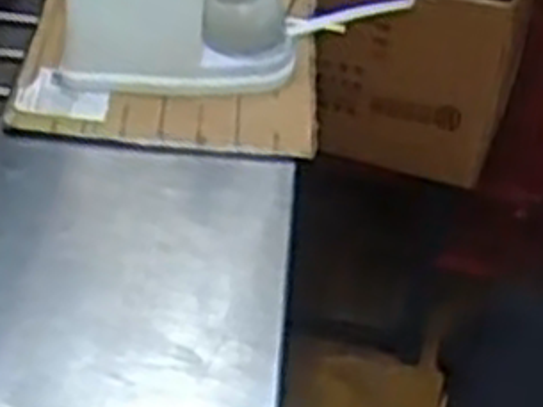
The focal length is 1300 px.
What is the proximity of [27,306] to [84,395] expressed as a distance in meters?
0.087

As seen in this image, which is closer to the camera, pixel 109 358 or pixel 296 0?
pixel 109 358

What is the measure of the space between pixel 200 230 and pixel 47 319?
153 millimetres

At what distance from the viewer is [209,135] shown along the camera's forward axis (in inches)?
40.76

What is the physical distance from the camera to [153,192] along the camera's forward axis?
3.204 feet

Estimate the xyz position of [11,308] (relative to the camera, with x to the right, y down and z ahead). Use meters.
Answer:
(-0.170, 0.069, 0.836)

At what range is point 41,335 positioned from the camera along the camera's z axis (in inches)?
32.40

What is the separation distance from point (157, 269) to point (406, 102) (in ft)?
2.861

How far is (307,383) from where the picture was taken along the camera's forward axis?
1.967m

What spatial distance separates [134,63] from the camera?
1081 mm

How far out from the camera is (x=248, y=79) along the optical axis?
108.7cm

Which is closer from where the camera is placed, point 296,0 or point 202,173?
point 202,173

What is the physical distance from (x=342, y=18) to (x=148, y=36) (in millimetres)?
177

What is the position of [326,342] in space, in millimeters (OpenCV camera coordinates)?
(85, 217, 2039)

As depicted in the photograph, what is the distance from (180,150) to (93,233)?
0.132 meters

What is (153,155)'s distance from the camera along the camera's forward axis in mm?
1007

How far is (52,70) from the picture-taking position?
106.7cm

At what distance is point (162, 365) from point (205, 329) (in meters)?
0.045

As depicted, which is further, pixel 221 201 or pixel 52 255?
pixel 221 201

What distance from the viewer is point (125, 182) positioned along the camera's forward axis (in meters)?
0.982

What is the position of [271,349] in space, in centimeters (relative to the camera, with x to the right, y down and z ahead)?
(0.0, 9.4, 83.5)

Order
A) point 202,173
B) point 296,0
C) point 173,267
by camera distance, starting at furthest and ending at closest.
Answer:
point 296,0
point 202,173
point 173,267

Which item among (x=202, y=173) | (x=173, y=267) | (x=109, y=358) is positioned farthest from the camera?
(x=202, y=173)
